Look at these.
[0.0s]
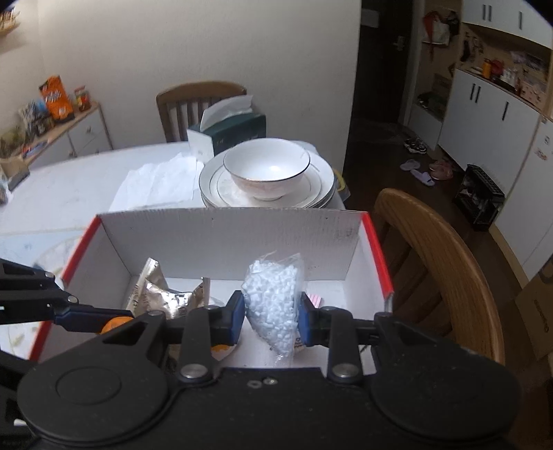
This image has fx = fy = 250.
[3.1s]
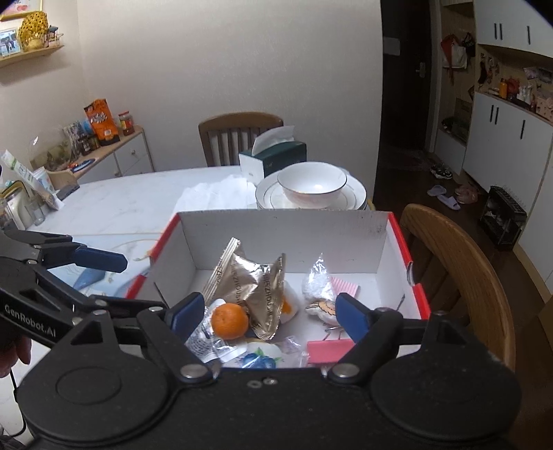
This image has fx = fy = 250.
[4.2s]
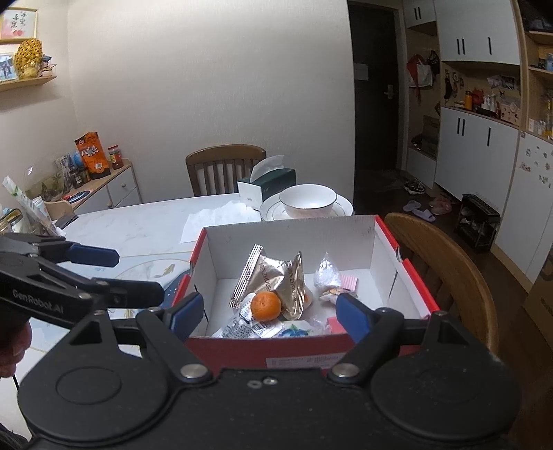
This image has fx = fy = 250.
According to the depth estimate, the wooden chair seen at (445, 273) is 43.2 cm from the camera.
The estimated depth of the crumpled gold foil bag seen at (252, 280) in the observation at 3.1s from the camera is 26.3 cm.
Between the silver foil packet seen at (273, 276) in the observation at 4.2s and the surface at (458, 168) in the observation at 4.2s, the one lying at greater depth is the surface at (458, 168) in the observation at 4.2s.
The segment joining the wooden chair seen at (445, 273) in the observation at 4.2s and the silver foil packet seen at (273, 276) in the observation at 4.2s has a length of 36.3 cm.
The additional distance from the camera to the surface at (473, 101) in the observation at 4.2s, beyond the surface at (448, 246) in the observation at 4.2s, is 112.4 cm.
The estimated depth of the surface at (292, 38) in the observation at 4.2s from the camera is 101.9 cm.
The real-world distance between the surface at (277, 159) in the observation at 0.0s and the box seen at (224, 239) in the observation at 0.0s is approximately 16.8 cm.
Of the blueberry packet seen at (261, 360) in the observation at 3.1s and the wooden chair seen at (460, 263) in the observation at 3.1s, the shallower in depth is the blueberry packet.
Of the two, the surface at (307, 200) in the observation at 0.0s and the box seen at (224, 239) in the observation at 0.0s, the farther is the surface at (307, 200) in the observation at 0.0s.
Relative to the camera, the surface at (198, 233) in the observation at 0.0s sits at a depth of 25.1 cm.
